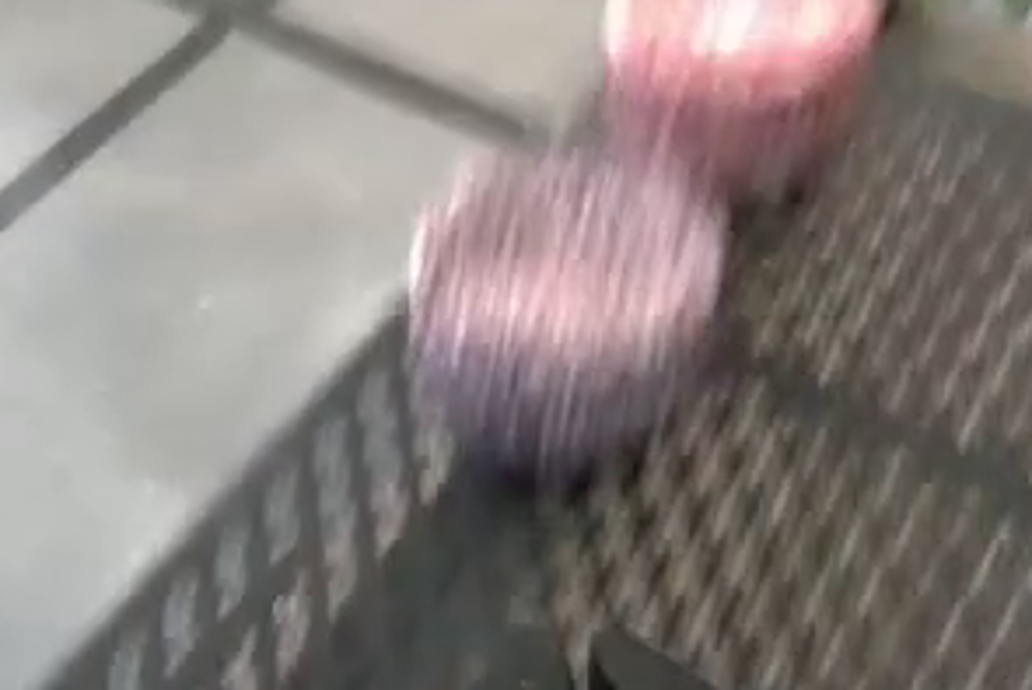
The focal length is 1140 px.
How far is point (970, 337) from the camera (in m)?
0.229
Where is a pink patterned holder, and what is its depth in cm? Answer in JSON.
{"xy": [739, 1], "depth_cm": 23.1}
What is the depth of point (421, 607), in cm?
21.2
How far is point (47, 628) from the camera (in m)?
1.259
